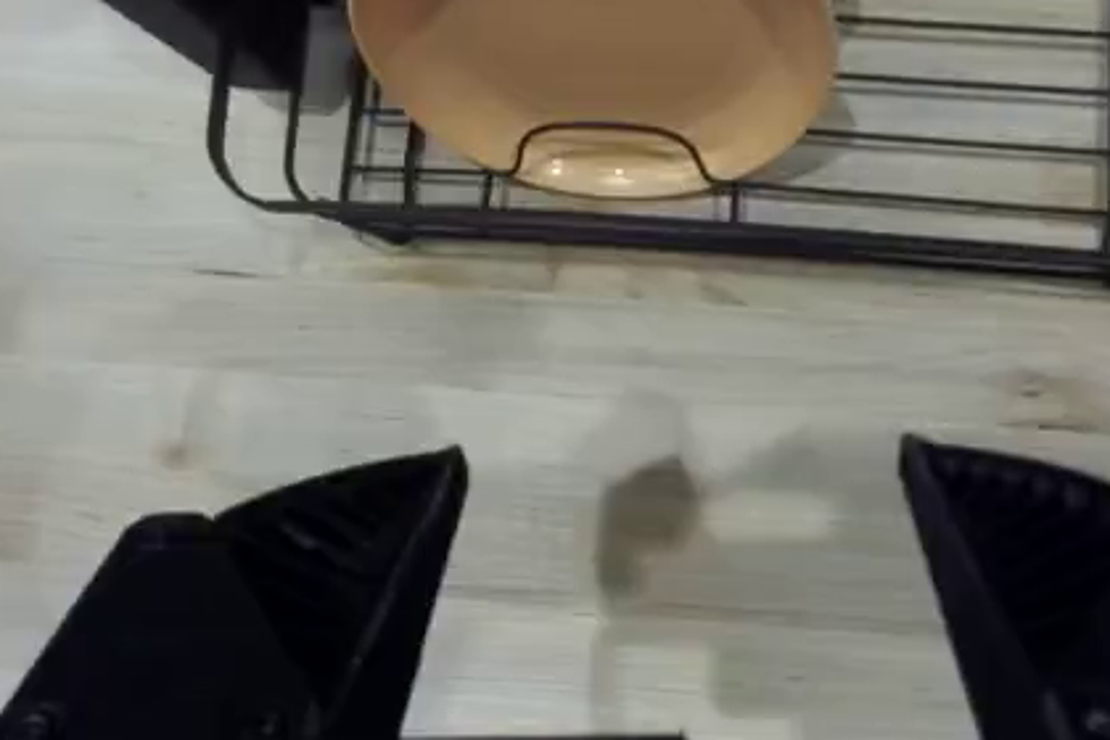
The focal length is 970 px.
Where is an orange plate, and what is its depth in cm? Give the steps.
Pixel: (537, 19)
Opposite edges: (366, 56), (833, 56)
Size in pixels = 833 - 366 = 467 px
Actual size: about 17.2 cm
Distance = focal length * actual size / size in pixels = 970 * 17.2 / 467 = 35.7 cm
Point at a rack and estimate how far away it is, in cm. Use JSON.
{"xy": [995, 194], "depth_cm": 42.2}
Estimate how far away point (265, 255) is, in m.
0.437
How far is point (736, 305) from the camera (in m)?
0.423
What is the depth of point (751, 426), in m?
0.415
